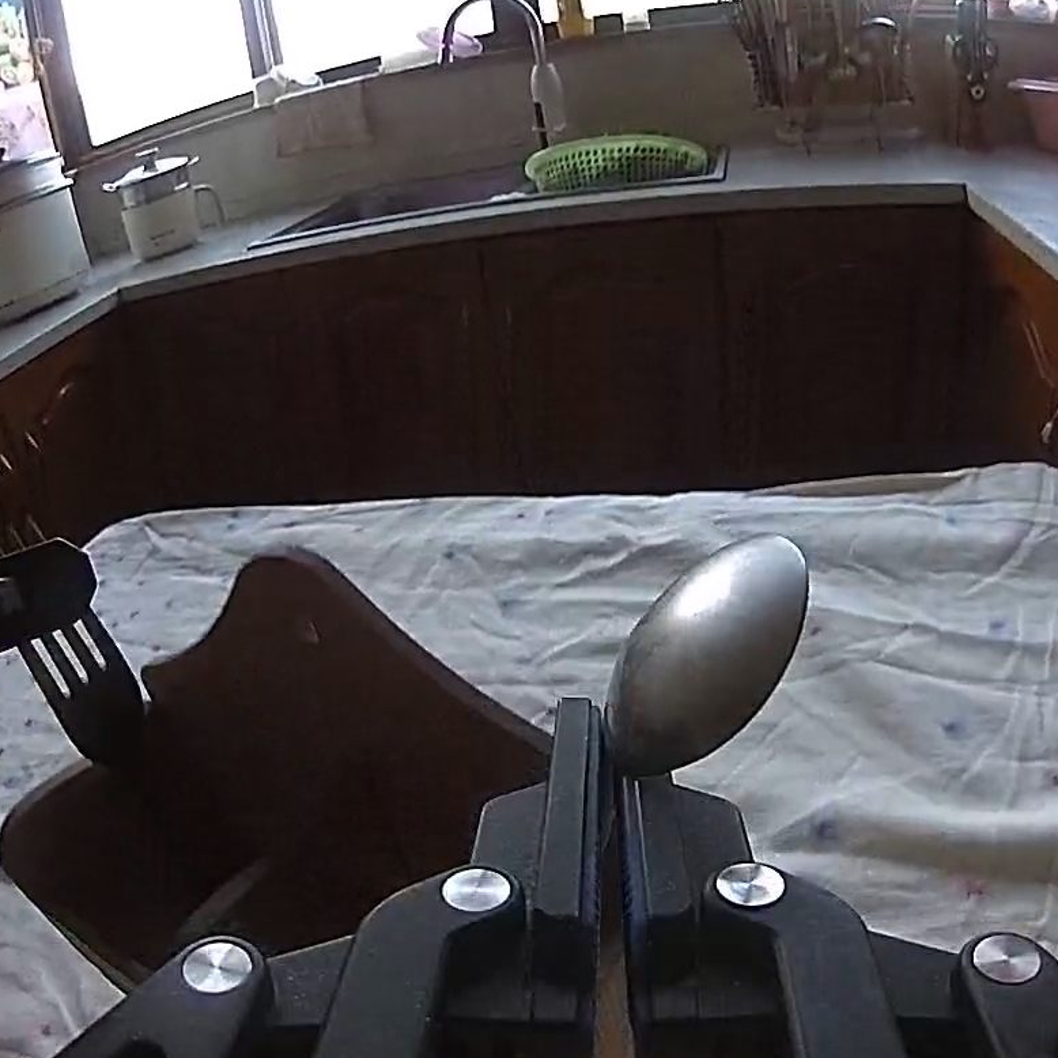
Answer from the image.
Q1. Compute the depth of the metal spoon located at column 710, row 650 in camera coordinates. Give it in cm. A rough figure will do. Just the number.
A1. 10

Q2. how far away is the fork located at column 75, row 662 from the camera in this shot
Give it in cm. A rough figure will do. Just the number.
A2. 15

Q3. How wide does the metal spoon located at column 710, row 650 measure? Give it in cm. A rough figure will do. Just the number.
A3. 2

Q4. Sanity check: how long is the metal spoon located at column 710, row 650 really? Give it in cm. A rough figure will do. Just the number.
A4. 4

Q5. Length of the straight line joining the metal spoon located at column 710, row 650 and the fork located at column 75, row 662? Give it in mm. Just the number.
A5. 133

